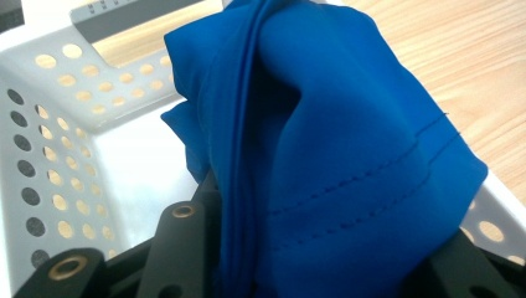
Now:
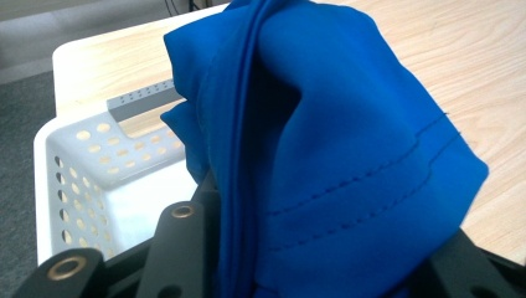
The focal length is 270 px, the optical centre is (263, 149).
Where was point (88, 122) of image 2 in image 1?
[48, 42]
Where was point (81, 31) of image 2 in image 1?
out of view
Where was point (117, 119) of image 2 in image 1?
[89, 40]
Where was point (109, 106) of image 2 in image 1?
[74, 18]
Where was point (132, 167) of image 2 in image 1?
[121, 105]
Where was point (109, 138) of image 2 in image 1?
[84, 66]
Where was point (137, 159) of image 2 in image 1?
[126, 95]
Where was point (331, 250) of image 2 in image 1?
moved
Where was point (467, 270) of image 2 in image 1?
on the gripper
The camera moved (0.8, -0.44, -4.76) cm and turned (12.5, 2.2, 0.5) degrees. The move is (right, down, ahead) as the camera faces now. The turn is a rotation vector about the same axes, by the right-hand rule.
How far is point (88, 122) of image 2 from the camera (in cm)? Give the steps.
Same point in image 1: (48, 42)
Lens distortion: small
Corrected for the turn = (48, 42) rotated by (-12.5, -2.2, -0.5) degrees = (43, 105)
Disparity in x = 43 - 88 = -45 px
Pixels from centre = 43 - 263 = -220 px
Depth = (focal length · move right - pixels from centre · move ahead) / disparity = (270 · 0.8 - (-220) · (-4.76)) / (-45) = (216 - 1047.2) / (-45) = -831.2 / (-45) = 18.5 cm
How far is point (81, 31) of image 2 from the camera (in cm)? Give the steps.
Same point in image 1: out of view, so can't triangulate
Estimated depth ≈ 148.5 cm
